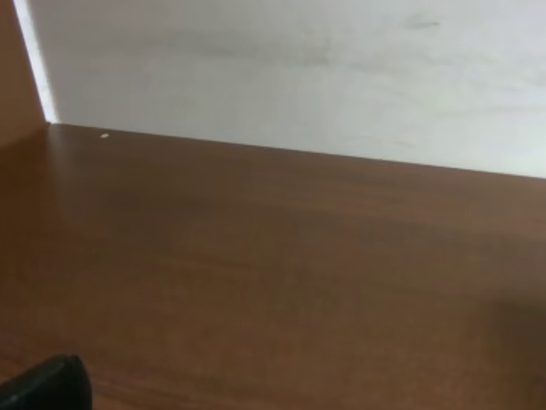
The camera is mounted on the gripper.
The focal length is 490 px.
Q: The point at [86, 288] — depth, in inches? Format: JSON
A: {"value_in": 16}
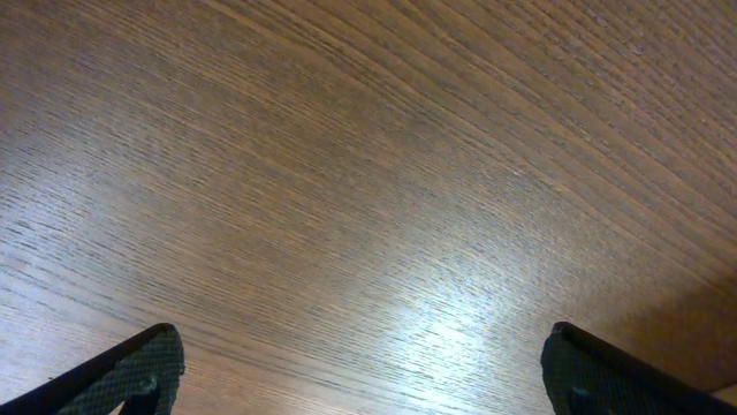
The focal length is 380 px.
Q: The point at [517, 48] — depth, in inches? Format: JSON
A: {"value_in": 6}
